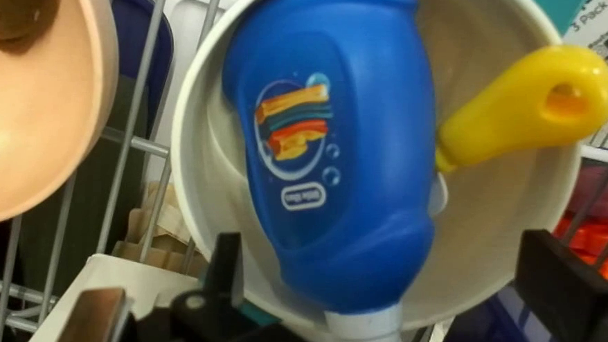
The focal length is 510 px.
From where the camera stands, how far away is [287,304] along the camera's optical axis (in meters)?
0.173

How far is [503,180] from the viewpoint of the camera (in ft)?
0.602

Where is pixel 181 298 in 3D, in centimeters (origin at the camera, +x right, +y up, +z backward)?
(-2.7, -2.9, -11.2)

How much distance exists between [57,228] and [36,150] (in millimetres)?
49

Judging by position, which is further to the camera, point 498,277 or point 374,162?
point 498,277

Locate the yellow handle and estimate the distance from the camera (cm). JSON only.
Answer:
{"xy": [528, 107], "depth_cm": 14.1}

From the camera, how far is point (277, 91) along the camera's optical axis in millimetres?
150

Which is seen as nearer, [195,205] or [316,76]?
[316,76]

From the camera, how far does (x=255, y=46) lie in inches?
5.99

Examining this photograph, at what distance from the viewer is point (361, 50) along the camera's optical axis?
141 millimetres

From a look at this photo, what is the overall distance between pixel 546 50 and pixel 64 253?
0.738 ft

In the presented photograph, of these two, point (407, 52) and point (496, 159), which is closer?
point (407, 52)

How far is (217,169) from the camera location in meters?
0.188

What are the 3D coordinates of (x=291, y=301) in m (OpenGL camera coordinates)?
(-0.004, -0.046, -0.175)

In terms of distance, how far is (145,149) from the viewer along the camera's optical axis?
221mm

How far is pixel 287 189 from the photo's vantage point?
0.154m

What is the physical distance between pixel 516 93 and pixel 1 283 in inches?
10.04
